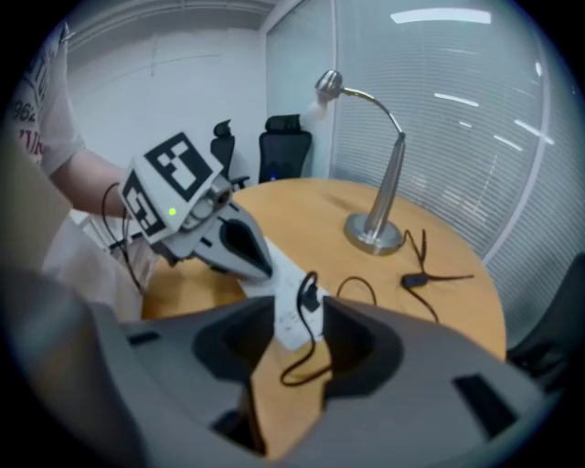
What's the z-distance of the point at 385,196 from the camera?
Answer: 10 inches.
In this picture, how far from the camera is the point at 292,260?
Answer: 10 inches.
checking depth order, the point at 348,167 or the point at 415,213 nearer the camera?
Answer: The point at 415,213.
